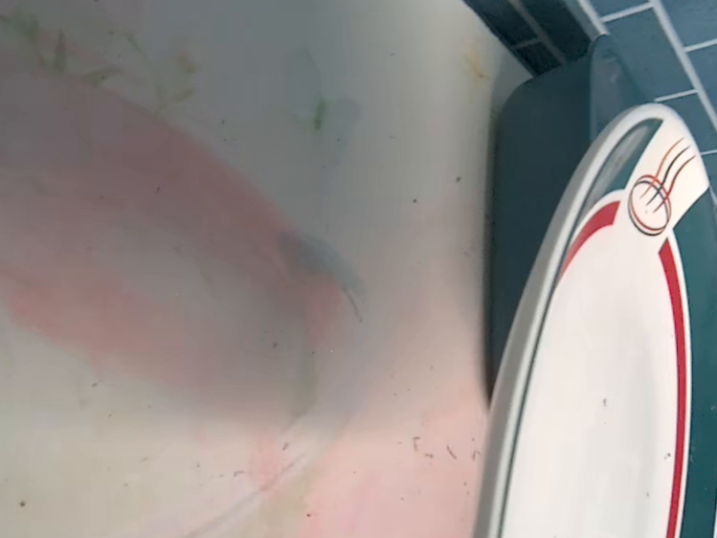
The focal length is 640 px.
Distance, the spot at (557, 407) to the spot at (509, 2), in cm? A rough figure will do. 35
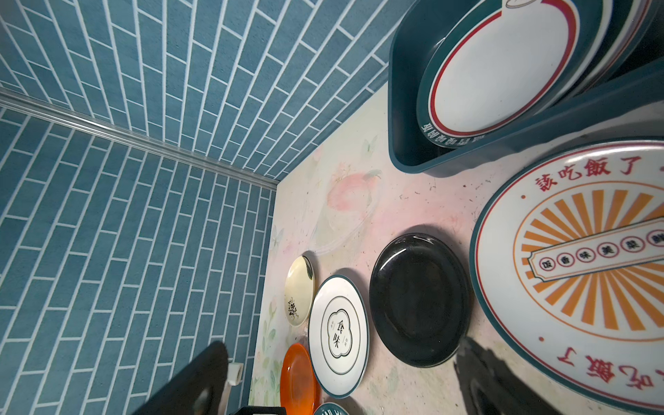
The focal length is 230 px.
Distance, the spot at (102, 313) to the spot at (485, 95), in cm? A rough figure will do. 93
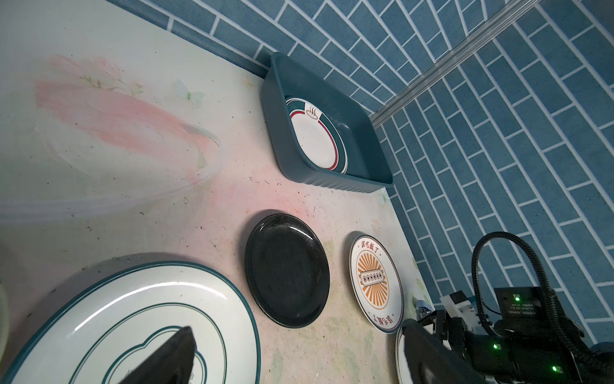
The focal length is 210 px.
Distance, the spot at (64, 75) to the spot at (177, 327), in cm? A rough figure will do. 28
